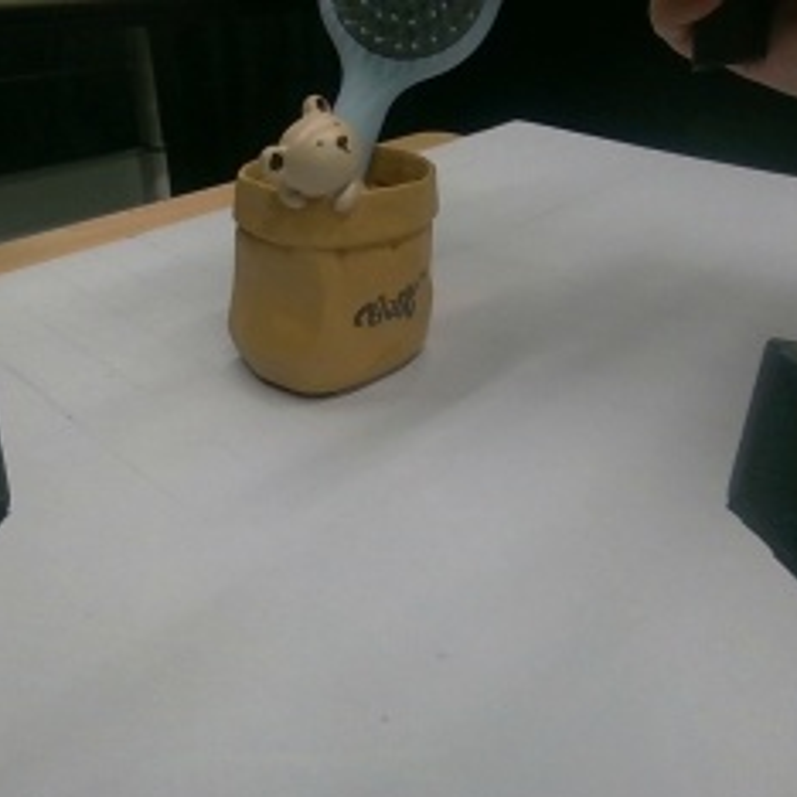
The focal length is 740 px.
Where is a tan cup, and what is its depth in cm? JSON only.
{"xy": [332, 267], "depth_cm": 25.9}
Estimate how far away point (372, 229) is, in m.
0.258
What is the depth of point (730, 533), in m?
0.223
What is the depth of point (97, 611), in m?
0.199
